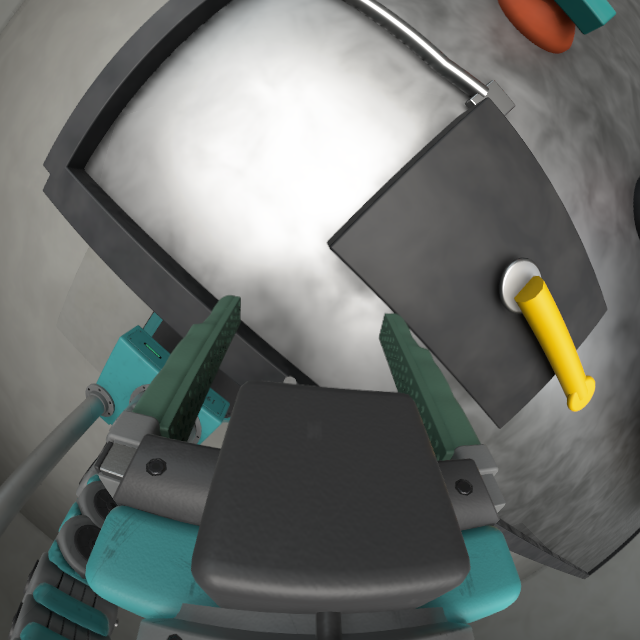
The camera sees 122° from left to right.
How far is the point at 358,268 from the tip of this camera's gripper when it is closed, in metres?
0.04

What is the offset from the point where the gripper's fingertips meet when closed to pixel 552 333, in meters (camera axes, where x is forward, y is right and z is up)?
(-0.003, 0.167, -0.011)

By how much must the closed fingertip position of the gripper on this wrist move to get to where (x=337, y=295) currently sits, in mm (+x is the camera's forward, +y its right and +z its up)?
(68, 19, 18)

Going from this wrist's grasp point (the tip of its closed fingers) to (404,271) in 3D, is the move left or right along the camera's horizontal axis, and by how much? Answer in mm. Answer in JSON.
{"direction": "right", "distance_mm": 58}

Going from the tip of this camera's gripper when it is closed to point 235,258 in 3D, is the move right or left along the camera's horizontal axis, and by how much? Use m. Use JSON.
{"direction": "left", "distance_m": 0.062}

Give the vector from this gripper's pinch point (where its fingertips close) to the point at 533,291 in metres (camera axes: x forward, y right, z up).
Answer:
(-0.008, 0.144, 0.017)

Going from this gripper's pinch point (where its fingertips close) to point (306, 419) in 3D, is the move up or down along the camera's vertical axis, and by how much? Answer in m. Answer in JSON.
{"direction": "down", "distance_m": 0.016}

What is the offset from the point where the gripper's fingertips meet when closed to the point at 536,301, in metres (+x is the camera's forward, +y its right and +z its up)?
(-0.011, 0.144, 0.011)

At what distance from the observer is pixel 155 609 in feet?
0.08

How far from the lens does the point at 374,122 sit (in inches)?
7.61

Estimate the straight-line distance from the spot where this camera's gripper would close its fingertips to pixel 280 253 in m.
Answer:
0.08

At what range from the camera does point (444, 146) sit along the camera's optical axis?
0.509 feet

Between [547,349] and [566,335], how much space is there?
0.02 meters

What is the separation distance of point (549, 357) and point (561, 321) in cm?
3.3

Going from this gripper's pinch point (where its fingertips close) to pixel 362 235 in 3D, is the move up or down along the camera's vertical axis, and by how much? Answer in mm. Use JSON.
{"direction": "up", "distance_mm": 49}

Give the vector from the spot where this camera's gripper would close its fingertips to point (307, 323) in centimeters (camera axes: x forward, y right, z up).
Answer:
(7.5, -0.6, -0.4)

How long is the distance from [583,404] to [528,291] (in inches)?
5.53

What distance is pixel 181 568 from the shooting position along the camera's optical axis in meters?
0.03

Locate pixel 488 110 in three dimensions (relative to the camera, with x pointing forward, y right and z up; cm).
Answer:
(14.5, 11.4, 14.1)

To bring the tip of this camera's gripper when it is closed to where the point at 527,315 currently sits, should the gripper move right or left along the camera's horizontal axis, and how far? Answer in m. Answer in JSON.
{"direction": "right", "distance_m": 0.146}
